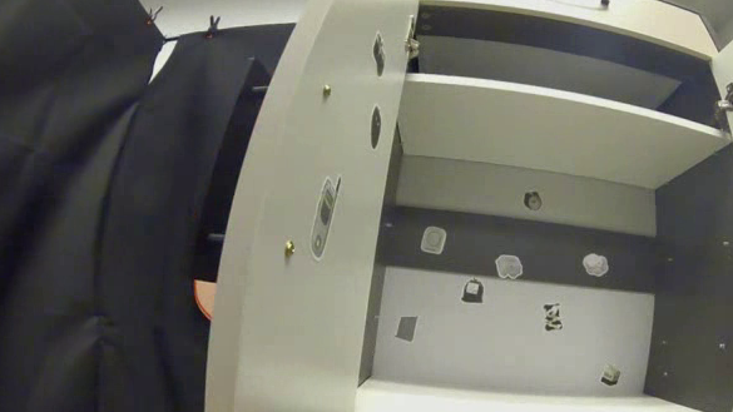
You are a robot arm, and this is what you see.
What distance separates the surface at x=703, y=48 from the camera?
454 millimeters
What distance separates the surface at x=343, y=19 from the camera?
246 millimeters
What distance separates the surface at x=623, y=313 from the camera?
598 millimeters
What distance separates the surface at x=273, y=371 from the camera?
178 millimeters
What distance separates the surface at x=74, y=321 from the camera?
754 millimeters
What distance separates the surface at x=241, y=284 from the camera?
156 millimeters
